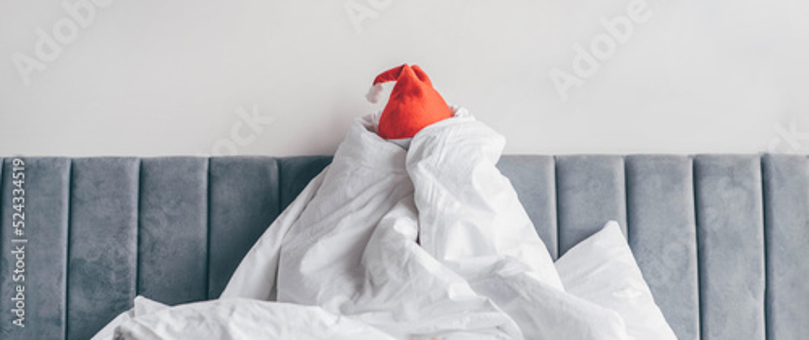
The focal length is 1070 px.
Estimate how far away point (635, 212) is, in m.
3.25
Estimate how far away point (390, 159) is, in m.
3.05
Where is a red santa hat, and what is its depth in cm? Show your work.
Location: (408, 102)
Opposite edges: (390, 70), (421, 128)
Size in the image = √((421 − 390)² + (128 − 70)²) = 66 px
Actual size ≈ 19.0 cm
Depth = focal length × actual size / size in the image = 1070 × 19.0 / 66 = 308.0 cm
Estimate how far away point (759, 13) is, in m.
3.44
